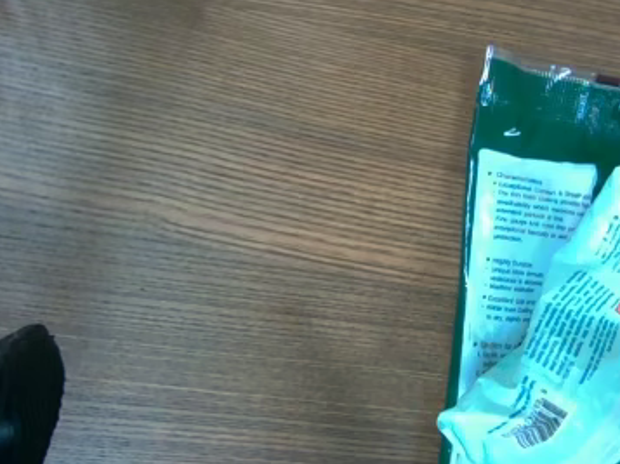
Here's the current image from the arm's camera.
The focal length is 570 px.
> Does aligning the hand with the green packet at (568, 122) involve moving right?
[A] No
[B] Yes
[B]
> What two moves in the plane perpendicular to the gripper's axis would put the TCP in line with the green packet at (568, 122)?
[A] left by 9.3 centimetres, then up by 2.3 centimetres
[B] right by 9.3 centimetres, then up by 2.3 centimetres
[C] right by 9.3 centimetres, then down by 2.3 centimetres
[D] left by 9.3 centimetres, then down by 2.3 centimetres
[C]
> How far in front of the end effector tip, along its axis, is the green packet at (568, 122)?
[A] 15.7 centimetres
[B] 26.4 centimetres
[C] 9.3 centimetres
[A]
